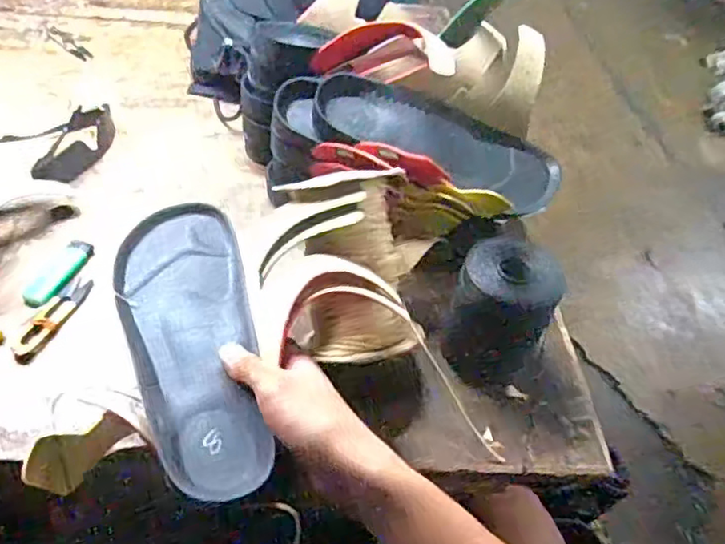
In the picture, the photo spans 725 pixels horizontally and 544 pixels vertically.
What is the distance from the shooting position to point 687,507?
1286mm

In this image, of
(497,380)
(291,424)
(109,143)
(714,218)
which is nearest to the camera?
(291,424)

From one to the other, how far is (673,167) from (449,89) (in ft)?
5.08

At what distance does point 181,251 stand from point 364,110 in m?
0.23

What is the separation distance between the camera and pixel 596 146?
6.799 ft

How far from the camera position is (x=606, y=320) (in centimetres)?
148.0

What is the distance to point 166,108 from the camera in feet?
2.57

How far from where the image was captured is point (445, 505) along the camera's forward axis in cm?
39.6

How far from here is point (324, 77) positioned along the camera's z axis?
0.60 m

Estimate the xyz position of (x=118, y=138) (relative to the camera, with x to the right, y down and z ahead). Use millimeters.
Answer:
(-286, -157, 722)

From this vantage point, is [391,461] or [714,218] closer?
[391,461]

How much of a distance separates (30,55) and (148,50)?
0.15 m

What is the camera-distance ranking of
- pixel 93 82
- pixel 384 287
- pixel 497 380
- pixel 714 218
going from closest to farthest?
pixel 384 287
pixel 497 380
pixel 93 82
pixel 714 218

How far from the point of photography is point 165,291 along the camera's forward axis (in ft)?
1.57

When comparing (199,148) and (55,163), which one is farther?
(199,148)

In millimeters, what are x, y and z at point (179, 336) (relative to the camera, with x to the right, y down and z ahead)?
(-135, 47, 454)

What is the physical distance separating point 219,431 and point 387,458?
0.11 m

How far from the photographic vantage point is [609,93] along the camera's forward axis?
85.64 inches

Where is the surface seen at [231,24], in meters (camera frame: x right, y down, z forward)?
(-0.160, -0.302, 0.766)

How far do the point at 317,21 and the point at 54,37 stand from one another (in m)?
0.42

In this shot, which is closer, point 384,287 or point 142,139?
point 384,287

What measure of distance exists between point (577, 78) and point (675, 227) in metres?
0.72

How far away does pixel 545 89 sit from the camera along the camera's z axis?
2.23 metres
